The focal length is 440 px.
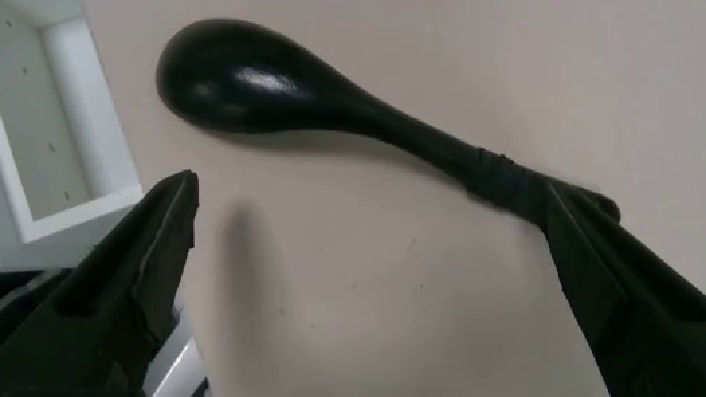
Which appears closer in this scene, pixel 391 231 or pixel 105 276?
pixel 105 276

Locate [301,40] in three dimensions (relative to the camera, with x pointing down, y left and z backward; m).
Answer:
(-0.063, 0.021, -0.174)

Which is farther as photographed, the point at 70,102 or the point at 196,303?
the point at 70,102

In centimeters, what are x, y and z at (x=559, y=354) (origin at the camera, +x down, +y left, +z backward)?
(6.1, -8.1, -17.6)

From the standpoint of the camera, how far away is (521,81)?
0.18 metres

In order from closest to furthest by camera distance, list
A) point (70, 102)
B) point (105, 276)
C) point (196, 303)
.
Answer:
point (105, 276) < point (196, 303) < point (70, 102)

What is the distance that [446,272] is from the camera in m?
0.17

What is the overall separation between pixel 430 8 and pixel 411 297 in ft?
0.39

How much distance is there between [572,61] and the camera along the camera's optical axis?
0.623 ft

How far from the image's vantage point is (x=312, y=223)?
0.17m

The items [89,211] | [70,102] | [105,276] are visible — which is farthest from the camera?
[70,102]

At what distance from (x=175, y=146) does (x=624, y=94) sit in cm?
18.7

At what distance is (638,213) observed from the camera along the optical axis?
0.613 ft

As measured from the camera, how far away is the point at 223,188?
164 millimetres

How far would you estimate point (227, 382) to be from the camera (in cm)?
15.7

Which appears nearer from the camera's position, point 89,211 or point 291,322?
point 291,322

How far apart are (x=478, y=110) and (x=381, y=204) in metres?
0.06

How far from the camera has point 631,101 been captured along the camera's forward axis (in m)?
0.19

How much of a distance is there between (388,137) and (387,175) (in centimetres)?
2.5

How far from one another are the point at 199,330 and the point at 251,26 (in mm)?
111

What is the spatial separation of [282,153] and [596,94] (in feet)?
0.44

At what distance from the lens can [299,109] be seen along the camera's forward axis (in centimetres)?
14.7

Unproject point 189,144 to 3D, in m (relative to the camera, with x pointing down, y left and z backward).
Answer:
(-0.021, 0.062, -0.164)
